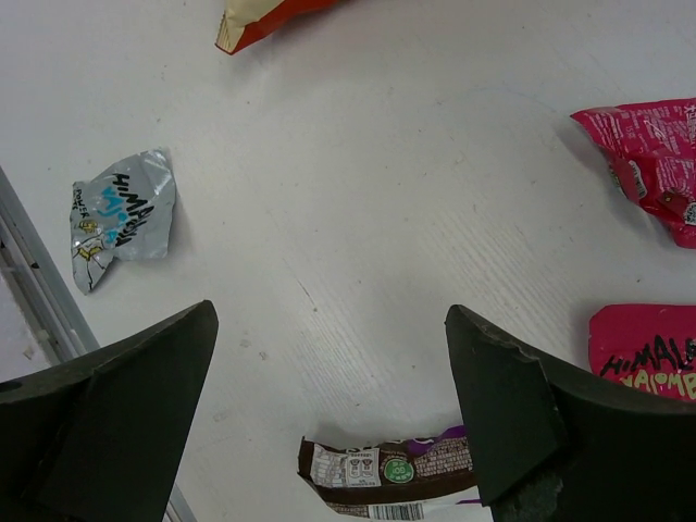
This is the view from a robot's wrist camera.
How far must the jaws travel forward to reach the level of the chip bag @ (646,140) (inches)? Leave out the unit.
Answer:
4.6
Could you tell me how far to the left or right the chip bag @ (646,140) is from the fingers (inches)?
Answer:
6.5 right
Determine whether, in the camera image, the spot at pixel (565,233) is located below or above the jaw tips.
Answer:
above
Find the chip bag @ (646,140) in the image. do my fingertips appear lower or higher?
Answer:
lower
